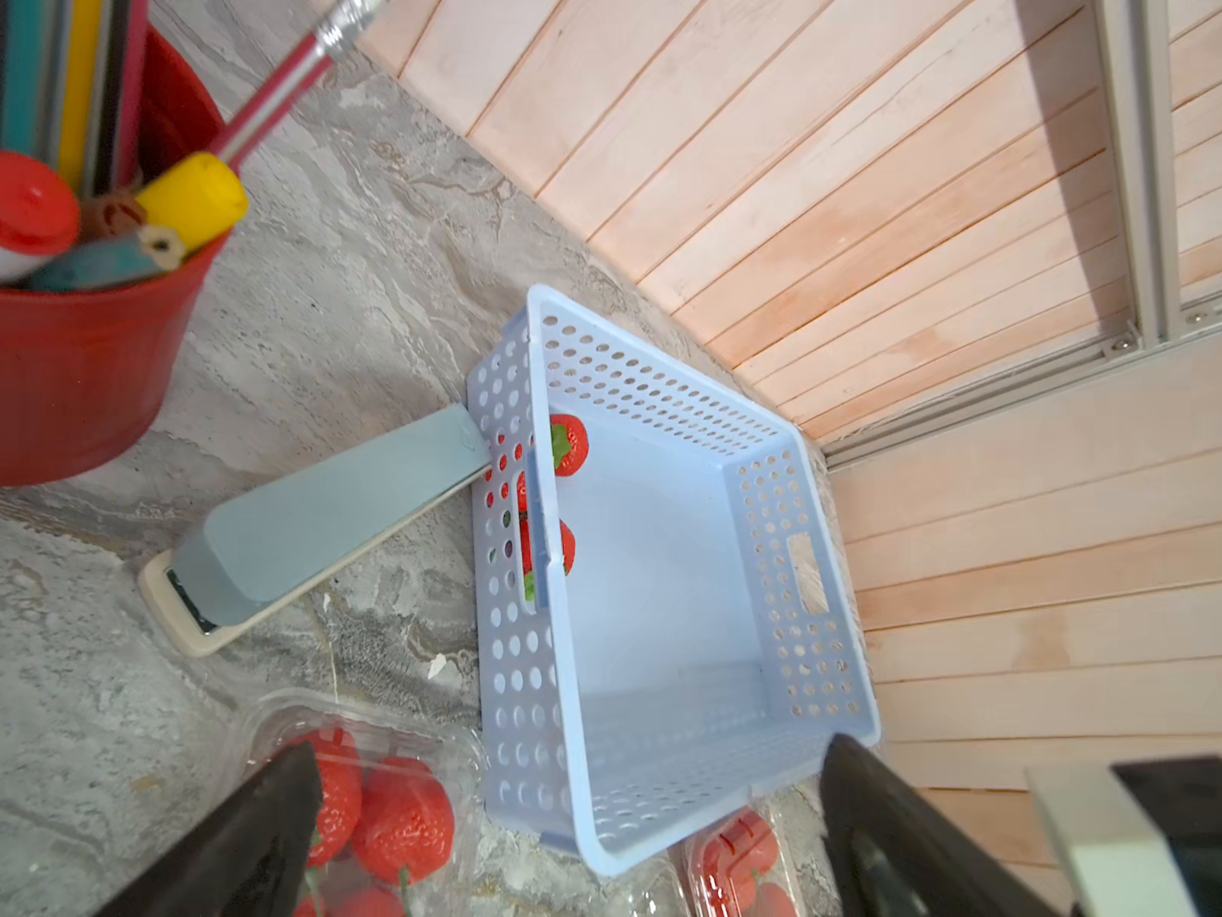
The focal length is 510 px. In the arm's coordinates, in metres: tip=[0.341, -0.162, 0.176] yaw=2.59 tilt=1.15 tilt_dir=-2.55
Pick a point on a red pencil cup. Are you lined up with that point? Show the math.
Red pencil cup: pixel (2, 387)
Spot straight below the gripper: (284, 768)
Offset right in the image ≈ -0.106 m
Offset up in the image ≈ 0.075 m
Image right, in the arm's axes = (cos(yaw), sin(yaw)) = (cos(2.59), sin(2.59)) = (-0.852, 0.524)
Image up, in the arm's axes = (-sin(yaw), cos(yaw)) = (-0.524, -0.852)
Move = offset right × image right + offset up × image up = -0.106 × (-0.852, 0.524) + 0.075 × (-0.524, -0.852) = (0.051, -0.119) m
Goal = tip + move = (0.341, -0.162) + (0.051, -0.119) = (0.392, -0.281) m
Length of the move = √(0.051² + (-0.119)²) = 0.129 m
Lined up (within 0.02 m)? 0.129 ≥ 0.02, so no
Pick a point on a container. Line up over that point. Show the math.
Container: pixel (674, 679)
Spot straight below the gripper: (284, 768)
Offset right in the image ≈ 0.253 m
Offset up in the image ≈ 0.054 m
Image right, in the arm's axes = (cos(yaw), sin(yaw)) = (cos(2.59), sin(2.59)) = (-0.852, 0.524)
Image up, in the arm's axes = (-sin(yaw), cos(yaw)) = (-0.524, -0.852)
Move = offset right × image right + offset up × image up = 0.253 × (-0.852, 0.524) + 0.054 × (-0.524, -0.852) = (-0.244, 0.087) m
Goal = tip + move = (0.341, -0.162) + (-0.244, 0.087) = (0.097, -0.075) m
Length of the move = √((-0.244)² + 0.087²) = 0.259 m
Lined up to begin with (within 0.02 m)? 0.259 ≥ 0.02, so no
